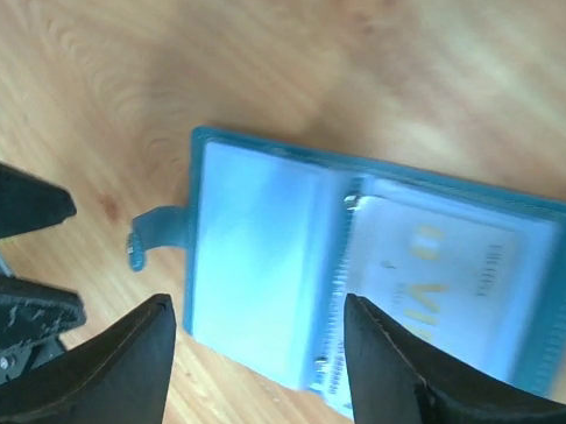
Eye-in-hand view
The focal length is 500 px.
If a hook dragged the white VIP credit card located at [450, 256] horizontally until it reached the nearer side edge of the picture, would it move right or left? right
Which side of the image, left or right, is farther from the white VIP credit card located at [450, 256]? left
